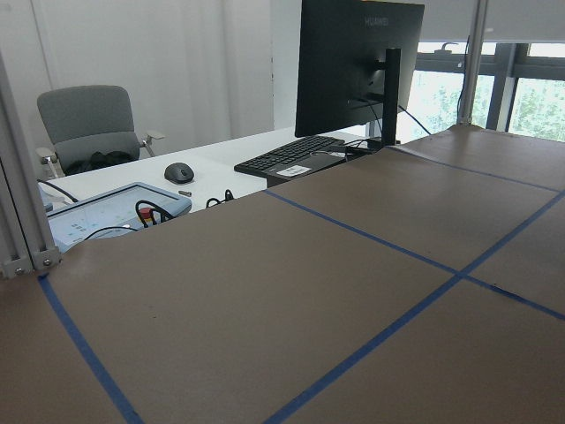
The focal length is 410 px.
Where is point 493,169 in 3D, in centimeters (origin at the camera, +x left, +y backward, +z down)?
(-45.1, -87.8, -9.6)

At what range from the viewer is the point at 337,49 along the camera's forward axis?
39.25 inches

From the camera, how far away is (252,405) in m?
0.344

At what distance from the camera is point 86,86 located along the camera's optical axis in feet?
6.859

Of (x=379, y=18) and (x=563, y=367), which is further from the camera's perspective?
(x=379, y=18)

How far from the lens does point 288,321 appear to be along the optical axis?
441mm

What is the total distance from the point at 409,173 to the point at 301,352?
0.566m

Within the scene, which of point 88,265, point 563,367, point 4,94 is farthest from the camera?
point 88,265

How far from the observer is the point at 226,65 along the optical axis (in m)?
2.443

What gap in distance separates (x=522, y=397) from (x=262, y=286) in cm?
28.3

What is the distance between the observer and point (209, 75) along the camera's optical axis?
251.3cm

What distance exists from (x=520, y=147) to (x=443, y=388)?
86.7 centimetres

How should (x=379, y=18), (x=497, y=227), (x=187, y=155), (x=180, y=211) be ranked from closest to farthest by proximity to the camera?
(x=497, y=227) < (x=180, y=211) < (x=379, y=18) < (x=187, y=155)

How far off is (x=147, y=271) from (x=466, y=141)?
2.922 feet

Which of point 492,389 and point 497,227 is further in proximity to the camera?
point 497,227

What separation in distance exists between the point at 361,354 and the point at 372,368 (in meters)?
0.020

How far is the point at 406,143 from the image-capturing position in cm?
106.7

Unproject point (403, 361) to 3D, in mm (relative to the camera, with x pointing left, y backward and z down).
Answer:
(-114, -386, 139)

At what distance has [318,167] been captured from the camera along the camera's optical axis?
101.7 cm

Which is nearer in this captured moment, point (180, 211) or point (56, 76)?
point (180, 211)

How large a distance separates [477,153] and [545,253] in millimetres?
470

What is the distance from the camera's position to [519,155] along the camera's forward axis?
37.94 inches

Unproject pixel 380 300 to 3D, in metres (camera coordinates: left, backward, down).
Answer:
(-0.113, -0.471, 0.100)
